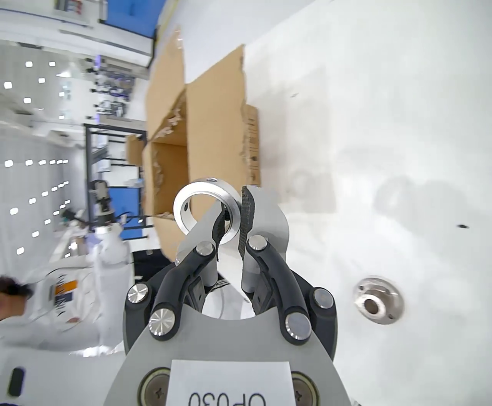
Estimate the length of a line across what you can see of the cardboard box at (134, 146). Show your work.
Physical size ≈ 22.8 cm
Edges: (134, 134), (134, 165)
Size in the image = 165 - 134 = 31 px
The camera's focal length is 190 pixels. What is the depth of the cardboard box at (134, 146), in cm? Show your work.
Depth = focal length * physical size / size in the image = 190 * 22.8 / 31 = 139.7 cm
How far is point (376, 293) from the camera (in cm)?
21.5
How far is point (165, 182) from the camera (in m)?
0.563
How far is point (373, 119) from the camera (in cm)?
22.3
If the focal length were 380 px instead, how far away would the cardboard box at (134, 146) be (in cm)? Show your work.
Depth = focal length * physical size / size in the image = 380 * 22.8 / 31 = 279.5 cm
